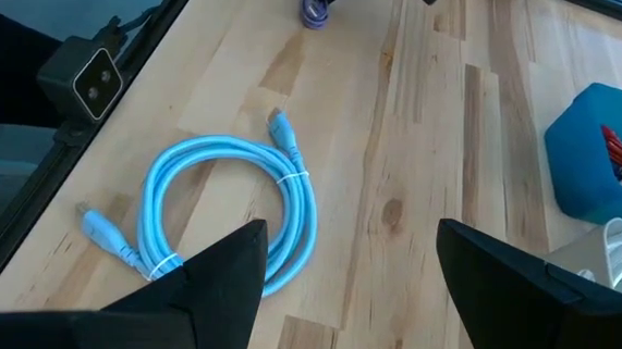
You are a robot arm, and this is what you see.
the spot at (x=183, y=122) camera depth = 30.3 cm
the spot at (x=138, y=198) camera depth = 26.6 cm
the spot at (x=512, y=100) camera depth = 39.6 cm
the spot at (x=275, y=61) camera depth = 35.4 cm
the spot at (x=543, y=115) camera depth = 39.4 cm
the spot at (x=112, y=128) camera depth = 28.8 cm
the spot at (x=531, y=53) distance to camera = 44.5 cm
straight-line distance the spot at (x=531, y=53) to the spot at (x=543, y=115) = 10.5 cm
